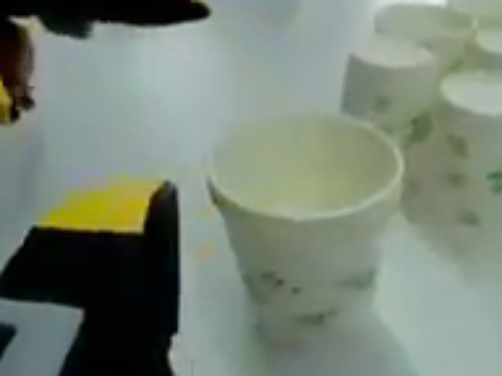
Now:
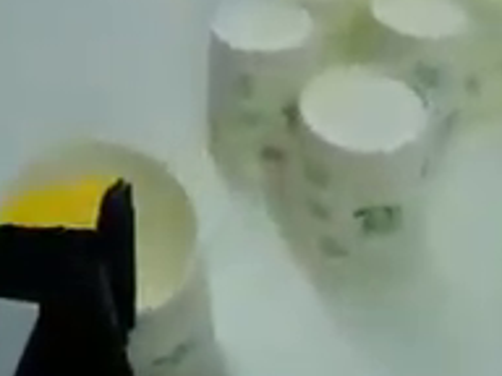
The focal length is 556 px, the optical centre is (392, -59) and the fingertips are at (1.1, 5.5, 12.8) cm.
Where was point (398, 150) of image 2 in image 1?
out of view
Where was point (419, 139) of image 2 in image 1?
out of view
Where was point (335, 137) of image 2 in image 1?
[474, 107]
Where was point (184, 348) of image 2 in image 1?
[344, 294]
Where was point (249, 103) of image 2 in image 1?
[385, 115]
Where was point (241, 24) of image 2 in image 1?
[371, 55]
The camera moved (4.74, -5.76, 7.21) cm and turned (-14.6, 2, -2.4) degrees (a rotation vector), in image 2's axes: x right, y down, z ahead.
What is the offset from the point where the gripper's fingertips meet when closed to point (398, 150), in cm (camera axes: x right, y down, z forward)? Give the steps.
In image 1: out of view, so can't triangulate
Depth ≈ 19.0 cm
Right of the camera ≈ 0.2 cm
Down from the camera ≈ 7.5 cm
From the fingertips = (right, down, depth) - fingertips = (0.2, 7.5, 19.0) - (1.1, 5.5, 12.8) = (-0.9, 2.0, 6.2) cm
Would closing now pinch that exact spot? no
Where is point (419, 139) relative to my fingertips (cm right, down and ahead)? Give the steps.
In image 1: out of view, so can't triangulate
Depth ≈ 19.9 cm
Right of the camera ≈ 1.0 cm
Down from the camera ≈ 7.4 cm
From the fingertips = (right, down, depth) - fingertips = (1.0, 7.4, 19.9) - (1.1, 5.5, 12.8) = (-0.1, 1.9, 7.1) cm
Would closing now pinch that exact spot? no
